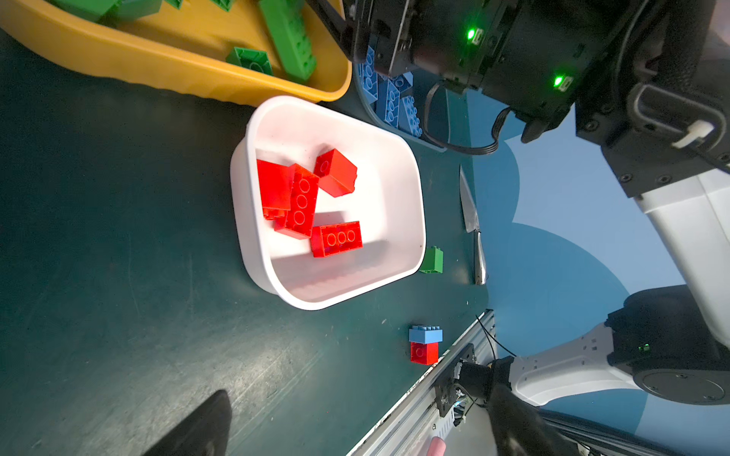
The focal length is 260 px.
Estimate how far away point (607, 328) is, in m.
0.32
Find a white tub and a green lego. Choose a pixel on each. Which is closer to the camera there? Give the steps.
White tub: at (244, 221), depth ≈ 20.1 cm
Green lego: at (432, 261), depth ≈ 45.2 cm
Depths: 20.1 < 45.2
Answer: white tub
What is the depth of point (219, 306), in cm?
21.5
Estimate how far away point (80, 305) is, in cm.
15.7
